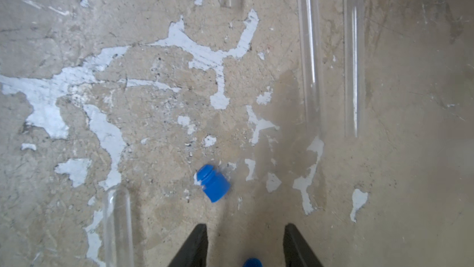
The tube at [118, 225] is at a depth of 11.4 centimeters.
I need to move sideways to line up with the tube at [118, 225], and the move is 7.6 centimeters to the left.
